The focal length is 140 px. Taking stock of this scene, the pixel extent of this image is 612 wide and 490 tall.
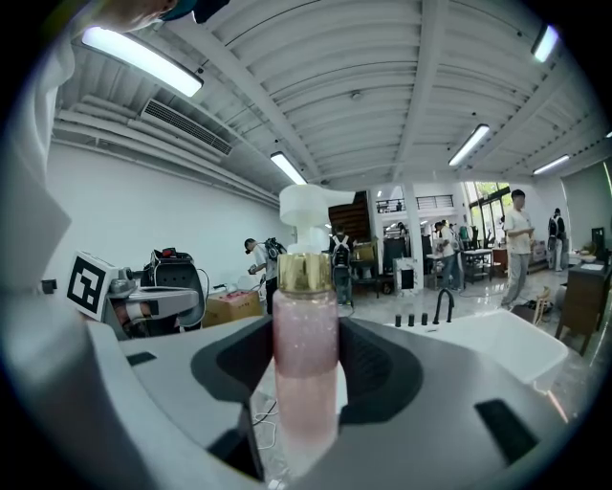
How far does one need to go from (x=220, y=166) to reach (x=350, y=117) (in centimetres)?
230.9

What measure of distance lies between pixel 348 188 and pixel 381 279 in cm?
241.0

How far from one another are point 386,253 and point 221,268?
3.75 metres

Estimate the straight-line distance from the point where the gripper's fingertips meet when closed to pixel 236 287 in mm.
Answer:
2566

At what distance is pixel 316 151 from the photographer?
224.5 cm

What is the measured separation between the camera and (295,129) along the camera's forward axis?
1.69 m

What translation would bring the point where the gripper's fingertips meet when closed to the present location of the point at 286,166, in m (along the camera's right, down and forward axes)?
(-0.334, -1.263, 1.920)

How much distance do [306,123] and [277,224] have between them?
2.86m

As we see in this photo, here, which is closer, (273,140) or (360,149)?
(273,140)

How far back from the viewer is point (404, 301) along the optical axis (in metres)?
2.42

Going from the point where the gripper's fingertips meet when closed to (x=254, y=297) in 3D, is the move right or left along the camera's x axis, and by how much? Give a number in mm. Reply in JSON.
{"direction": "left", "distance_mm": 767}

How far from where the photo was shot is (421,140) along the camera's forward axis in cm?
175.5

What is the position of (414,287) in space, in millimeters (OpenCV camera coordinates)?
(2261, 912, 2595)

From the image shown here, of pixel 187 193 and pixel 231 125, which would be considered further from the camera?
pixel 187 193

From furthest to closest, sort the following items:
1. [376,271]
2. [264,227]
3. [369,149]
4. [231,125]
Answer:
[264,227] > [376,271] > [369,149] > [231,125]

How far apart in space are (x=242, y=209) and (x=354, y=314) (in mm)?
3041

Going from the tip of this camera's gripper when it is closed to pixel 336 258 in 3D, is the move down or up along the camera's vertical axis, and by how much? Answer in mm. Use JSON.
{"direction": "down", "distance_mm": 203}

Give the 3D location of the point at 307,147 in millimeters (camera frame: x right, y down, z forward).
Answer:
(-20, -1620, 2129)

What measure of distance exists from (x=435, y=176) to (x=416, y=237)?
5.636 feet

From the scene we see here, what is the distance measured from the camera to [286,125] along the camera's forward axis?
4.940 feet

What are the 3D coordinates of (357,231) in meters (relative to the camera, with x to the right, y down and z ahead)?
(1.599, -0.454, 4.579)

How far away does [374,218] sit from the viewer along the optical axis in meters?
3.63

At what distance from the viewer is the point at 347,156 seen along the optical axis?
2426 millimetres

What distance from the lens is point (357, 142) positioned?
2008 mm

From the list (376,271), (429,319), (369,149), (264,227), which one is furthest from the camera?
(264,227)

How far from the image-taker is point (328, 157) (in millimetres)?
2436

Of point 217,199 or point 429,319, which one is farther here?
point 217,199
